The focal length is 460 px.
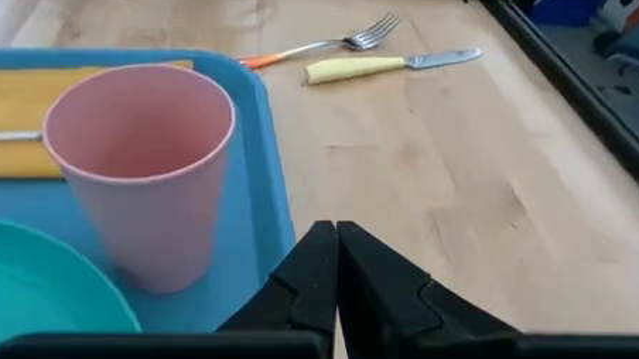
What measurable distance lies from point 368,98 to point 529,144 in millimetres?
147

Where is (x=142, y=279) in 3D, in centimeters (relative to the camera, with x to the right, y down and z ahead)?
(-9.6, 5.4, 24.4)

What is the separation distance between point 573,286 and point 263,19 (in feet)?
1.293

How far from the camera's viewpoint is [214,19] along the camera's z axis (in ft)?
1.630

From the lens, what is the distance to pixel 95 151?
9.05 inches

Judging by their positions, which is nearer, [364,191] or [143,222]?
[143,222]

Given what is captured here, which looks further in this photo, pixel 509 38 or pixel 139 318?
pixel 509 38

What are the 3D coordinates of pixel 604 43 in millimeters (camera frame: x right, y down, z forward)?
(1551, -748, 2582)

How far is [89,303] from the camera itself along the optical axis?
22.6 cm

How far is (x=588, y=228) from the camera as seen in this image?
35.2 cm

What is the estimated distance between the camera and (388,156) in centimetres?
37.6

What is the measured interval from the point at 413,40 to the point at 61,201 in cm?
40.0

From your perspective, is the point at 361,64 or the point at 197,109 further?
the point at 361,64

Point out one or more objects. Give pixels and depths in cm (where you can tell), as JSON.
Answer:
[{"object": "knife", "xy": [390, 64], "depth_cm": 46.8}, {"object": "cup", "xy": [146, 173]}, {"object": "fork", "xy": [320, 45], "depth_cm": 48.0}]

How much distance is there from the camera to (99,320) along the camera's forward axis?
8.74 inches

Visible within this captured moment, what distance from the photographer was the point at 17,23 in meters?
0.437

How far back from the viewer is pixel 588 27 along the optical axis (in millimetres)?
2756

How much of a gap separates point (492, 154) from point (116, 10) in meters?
0.410
